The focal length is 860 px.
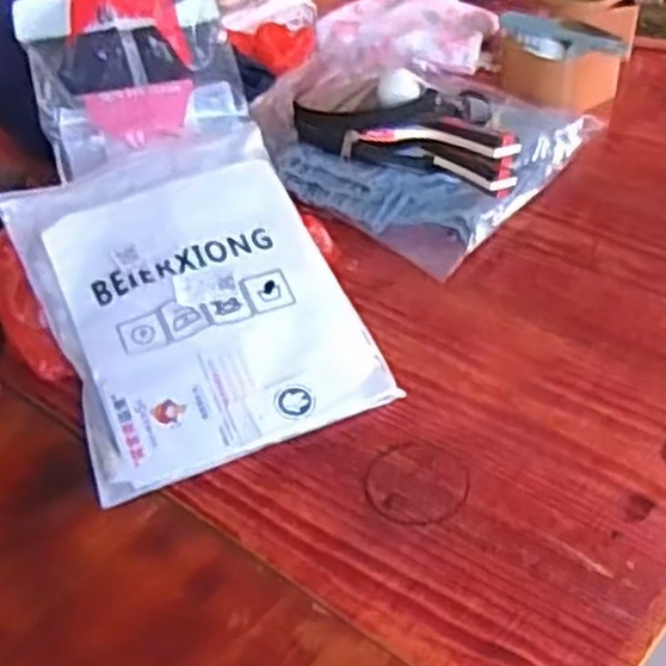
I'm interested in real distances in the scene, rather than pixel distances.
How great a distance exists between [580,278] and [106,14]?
18.62 inches

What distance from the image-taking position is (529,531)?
0.548 metres

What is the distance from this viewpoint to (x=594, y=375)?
0.658 m

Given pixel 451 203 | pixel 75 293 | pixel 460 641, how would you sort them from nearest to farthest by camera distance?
1. pixel 460 641
2. pixel 75 293
3. pixel 451 203

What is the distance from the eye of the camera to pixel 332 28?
3.671 ft

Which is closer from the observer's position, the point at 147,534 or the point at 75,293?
the point at 147,534

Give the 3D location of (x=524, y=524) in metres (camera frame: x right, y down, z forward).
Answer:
(0.128, 0.127, 0.553)

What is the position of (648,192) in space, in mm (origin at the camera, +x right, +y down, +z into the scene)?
(306, -134, 835)

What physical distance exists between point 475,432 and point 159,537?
23.4 cm

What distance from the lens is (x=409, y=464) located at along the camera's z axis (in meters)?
0.603

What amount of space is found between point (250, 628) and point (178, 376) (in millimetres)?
213

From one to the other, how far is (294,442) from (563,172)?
0.429 m

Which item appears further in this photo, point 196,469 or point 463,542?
point 196,469

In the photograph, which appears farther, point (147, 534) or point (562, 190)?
point (562, 190)

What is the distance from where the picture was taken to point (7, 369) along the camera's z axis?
71.9cm

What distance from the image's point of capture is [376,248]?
80.2cm

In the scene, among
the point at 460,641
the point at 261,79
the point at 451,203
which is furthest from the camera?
the point at 261,79

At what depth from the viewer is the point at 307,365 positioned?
26.07 inches

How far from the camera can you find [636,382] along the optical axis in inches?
25.55

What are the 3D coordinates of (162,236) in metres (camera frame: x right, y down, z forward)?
(-0.136, -0.074, 0.735)

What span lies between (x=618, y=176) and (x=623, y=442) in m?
0.358

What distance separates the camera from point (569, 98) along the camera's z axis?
37.68 inches

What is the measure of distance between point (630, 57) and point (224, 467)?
0.724 meters
